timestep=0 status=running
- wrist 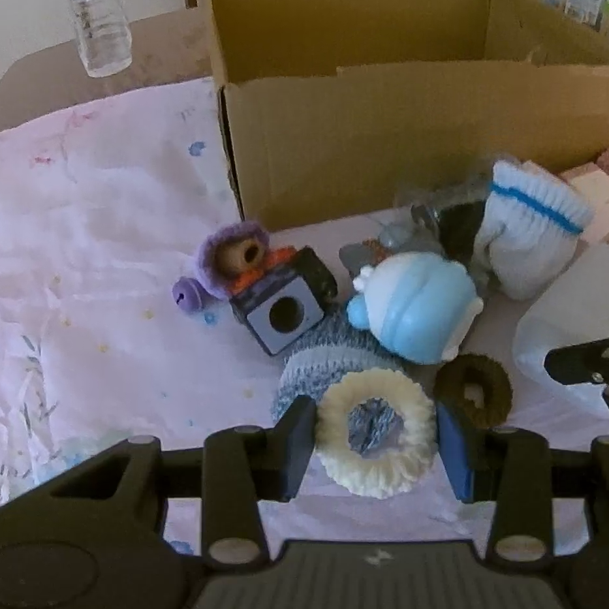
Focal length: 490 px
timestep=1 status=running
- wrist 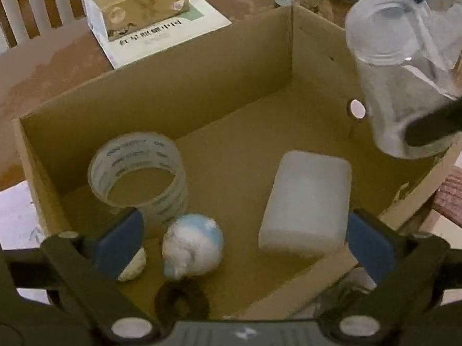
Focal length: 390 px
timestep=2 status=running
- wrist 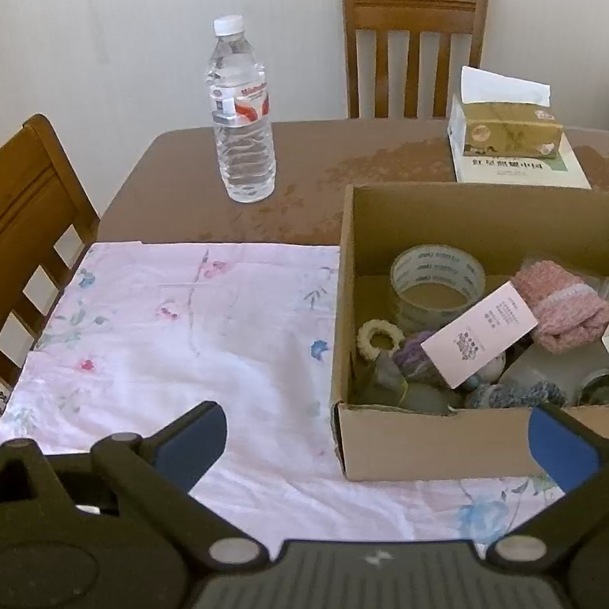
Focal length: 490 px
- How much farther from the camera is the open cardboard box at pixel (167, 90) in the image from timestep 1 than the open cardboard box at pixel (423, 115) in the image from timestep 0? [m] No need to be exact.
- 0.08 metres
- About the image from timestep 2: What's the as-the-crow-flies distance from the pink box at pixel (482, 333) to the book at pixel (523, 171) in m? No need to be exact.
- roughly 0.33 metres
